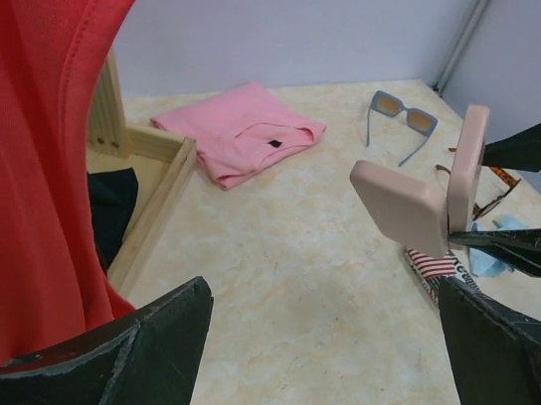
How far does the pink case at (408, 206) lie from the point of view of this shot? (in millimetres) Reply in plain English.
From the viewpoint of this photo, the pink case at (408, 206) is 263 mm away.
Based on this wrist cam shot, is the pink case at (408, 206) left of where the TCP is now?
No
